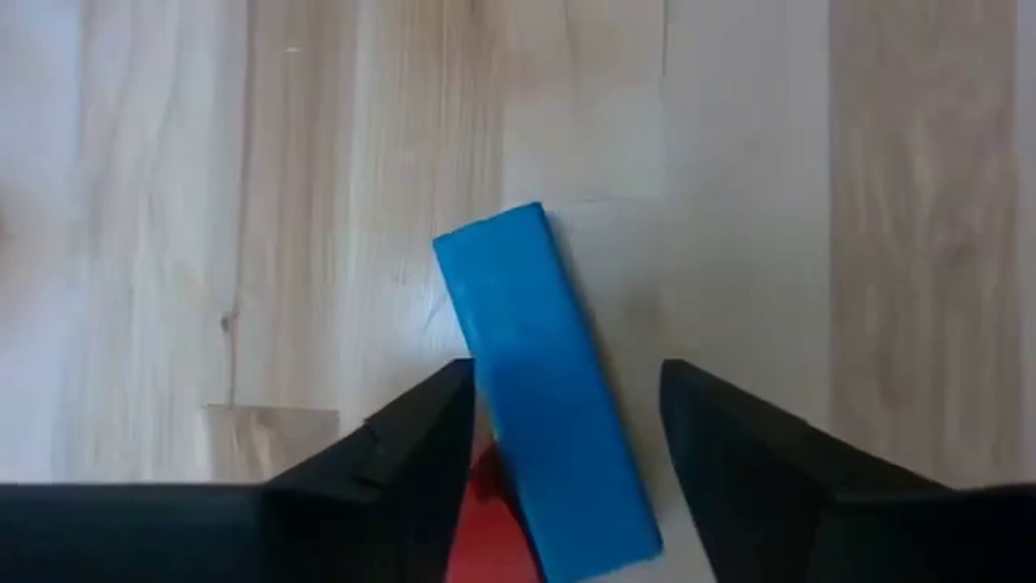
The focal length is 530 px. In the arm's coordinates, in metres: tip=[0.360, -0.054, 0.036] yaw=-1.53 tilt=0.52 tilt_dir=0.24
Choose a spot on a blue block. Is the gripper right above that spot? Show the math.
Blue block: at (543, 421)
Where the gripper would land: (572, 387)
Gap right in the picture ≈ -0.007 m
Gap up in the picture ≈ -0.008 m
Picture right, in the arm's axes = (cos(yaw), sin(yaw)) = (cos(-1.53), sin(-1.53)) = (0.041, -0.999)
Picture up, in the arm's axes = (-sin(yaw), cos(yaw)) = (0.999, 0.041)
Move = gap right * picture right + gap up * picture up = -0.007 * (0.041, -0.999) + (-0.008) * (0.999, 0.041) = (-0.008, 0.007) m
Target = tip + move = (0.360, -0.054) + (-0.008, 0.007) = (0.352, -0.047) m
Distance to move = sqrt((-0.008)^2 + 0.007^2) = 0.011 m
Lined up (within 0.02 m)? 0.011 < 0.02, so yes
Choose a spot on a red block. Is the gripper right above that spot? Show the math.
Red block: at (483, 515)
Where the gripper would land: (572, 387)
Gap right in the picture ≈ -0.022 m
Gap up in the picture ≈ -0.031 m
Picture right, in the arm's axes = (cos(yaw), sin(yaw)) = (cos(-1.53), sin(-1.53)) = (0.041, -0.999)
Picture up, in the arm's axes = (-sin(yaw), cos(yaw)) = (0.999, 0.041)
Move = gap right * picture right + gap up * picture up = -0.022 * (0.041, -0.999) + (-0.031) * (0.999, 0.041) = (-0.032, 0.021) m
Target = tip + move = (0.360, -0.054) + (-0.032, 0.021) = (0.328, -0.033) m
Distance to move = sqrt((-0.032)^2 + 0.021^2) = 0.038 m
Lined up (within 0.02 m)? 0.038 >= 0.02, so no
